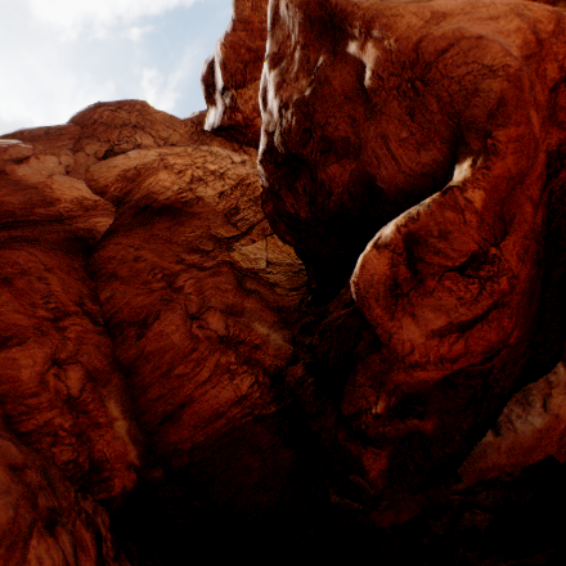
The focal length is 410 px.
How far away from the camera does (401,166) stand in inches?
355

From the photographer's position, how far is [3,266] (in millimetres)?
13457

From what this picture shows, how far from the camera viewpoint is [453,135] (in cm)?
808

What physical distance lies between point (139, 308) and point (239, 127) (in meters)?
17.2

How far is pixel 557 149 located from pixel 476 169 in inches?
138

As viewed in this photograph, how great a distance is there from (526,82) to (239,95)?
70.5ft

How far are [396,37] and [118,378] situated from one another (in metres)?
13.1

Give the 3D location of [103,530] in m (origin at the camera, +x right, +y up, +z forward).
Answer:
(-5.16, -7.06, 11.84)

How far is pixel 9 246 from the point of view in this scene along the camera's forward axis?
1424cm

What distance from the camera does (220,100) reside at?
27.7m

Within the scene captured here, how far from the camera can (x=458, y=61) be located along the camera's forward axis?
7664 millimetres

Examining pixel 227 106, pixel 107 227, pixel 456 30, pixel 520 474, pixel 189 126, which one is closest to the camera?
pixel 456 30

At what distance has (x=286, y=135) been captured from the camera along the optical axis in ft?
37.5

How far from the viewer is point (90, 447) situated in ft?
42.2

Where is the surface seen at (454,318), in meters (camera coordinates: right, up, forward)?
(3.47, -0.70, 8.54)

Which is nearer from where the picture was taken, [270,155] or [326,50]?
[326,50]

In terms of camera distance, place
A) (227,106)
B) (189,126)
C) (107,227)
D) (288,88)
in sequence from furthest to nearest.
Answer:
(189,126) → (227,106) → (107,227) → (288,88)

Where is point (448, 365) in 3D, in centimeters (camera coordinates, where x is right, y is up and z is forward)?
(346, -173, 888)

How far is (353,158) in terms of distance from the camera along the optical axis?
402 inches

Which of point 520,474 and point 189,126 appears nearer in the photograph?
point 520,474

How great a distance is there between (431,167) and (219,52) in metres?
21.3

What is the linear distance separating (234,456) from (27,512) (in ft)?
22.2

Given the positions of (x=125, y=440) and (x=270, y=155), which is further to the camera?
(x=125, y=440)
